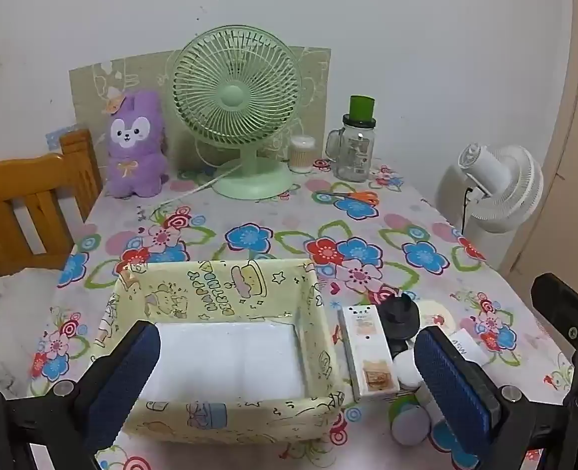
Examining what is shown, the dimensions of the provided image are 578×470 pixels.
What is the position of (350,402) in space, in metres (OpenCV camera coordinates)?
(0.063, 0.171, 0.275)

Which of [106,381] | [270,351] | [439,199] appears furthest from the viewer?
[439,199]

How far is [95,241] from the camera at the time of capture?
46.1 cm

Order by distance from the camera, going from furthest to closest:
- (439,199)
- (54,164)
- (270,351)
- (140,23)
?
1. (439,199)
2. (54,164)
3. (140,23)
4. (270,351)

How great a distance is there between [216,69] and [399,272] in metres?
0.412

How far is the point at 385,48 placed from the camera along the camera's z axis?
2.074 ft

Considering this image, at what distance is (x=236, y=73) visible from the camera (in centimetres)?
41.3

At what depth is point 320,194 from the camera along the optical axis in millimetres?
618

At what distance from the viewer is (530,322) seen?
347 mm

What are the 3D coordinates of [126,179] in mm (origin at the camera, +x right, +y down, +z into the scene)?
(-329, -112, 552)

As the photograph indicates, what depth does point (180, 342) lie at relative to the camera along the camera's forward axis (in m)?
0.314

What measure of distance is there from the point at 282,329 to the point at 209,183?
1.249 feet

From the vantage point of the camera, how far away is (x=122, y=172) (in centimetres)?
54.6

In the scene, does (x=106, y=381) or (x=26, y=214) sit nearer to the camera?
(x=106, y=381)

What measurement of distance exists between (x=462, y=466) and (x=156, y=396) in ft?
1.047

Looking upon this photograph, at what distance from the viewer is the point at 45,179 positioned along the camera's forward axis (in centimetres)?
54.9

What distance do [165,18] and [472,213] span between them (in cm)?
96.4

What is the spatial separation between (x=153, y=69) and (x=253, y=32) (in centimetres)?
28.5

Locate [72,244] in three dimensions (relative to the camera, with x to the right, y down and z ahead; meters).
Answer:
(-0.587, 0.025, 0.683)

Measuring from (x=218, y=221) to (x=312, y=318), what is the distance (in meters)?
0.310

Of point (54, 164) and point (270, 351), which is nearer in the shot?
point (270, 351)

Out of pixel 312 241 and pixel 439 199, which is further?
pixel 439 199

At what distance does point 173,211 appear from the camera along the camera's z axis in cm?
54.7
